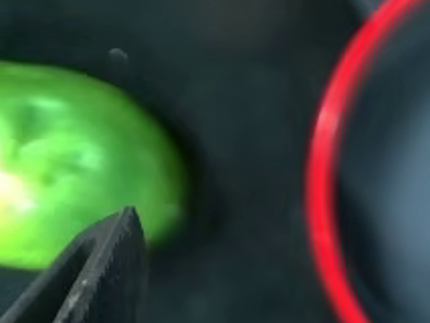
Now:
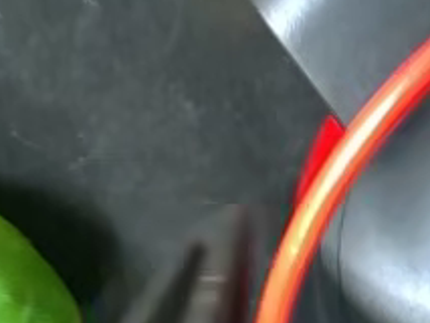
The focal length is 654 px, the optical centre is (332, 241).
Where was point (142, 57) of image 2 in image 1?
[232, 41]
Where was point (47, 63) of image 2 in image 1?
[175, 39]
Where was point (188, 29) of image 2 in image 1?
[261, 27]
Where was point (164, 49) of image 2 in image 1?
[246, 37]
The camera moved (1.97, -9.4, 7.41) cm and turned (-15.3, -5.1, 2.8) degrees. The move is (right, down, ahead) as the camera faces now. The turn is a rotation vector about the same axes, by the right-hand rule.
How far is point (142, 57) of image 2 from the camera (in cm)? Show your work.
Same point in image 1: (232, 41)
Lens distortion: small
Without the rotation = (232, 41) rotated by (15.3, 5.1, -2.8) degrees = (267, -164)
Parallax in y = -164 − 57 = -221 px
Pixels from centre = -164 − 241 = -405 px
Depth = (focal length × move down − pixels from centre × move ahead) / parallax = (654 × (-9.4) − (-405) × 7.41) / (-221) = (-6147.6 − (-3001.05)) / (-221) = -3146.55 / (-221) = 14.2 cm
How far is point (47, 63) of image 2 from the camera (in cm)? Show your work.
Same point in image 1: (175, 39)
Lens distortion: small
Without the rotation = (175, 39) rotated by (15.3, 5.1, -2.8) degrees = (204, -161)
Parallax in y = -161 − 63 = -224 px
Pixels from centre = -161 − 241 = -402 px
Depth = (focal length × move down − pixels from centre × move ahead) / parallax = (654 × (-9.4) − (-402) × 7.41) / (-224) = (-6147.6 − (-2978.82)) / (-224) = -3168.78 / (-224) = 14.1 cm
